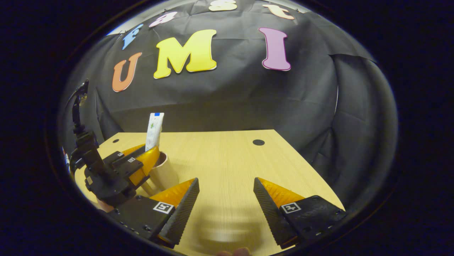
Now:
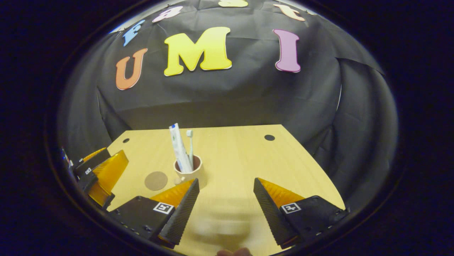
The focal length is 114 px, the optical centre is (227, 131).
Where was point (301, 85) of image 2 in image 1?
[293, 85]
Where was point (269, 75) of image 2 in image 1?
[255, 75]
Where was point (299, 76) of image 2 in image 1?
[290, 76]
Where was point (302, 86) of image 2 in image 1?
[294, 86]
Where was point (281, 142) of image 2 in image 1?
[272, 147]
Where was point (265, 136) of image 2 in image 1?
[254, 141]
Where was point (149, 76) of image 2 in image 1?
[141, 79]
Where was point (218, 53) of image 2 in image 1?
[204, 54]
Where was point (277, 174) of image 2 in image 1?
hidden
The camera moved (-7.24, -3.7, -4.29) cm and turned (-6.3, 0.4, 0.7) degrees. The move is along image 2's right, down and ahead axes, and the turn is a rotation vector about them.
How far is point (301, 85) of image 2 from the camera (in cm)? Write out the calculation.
Same point in image 1: (293, 85)
Lens distortion: too large to triangulate
Depth ≈ 46.6 cm
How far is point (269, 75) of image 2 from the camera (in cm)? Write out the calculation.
Same point in image 1: (255, 75)
Lens distortion: too large to triangulate
Depth ≈ 45.3 cm
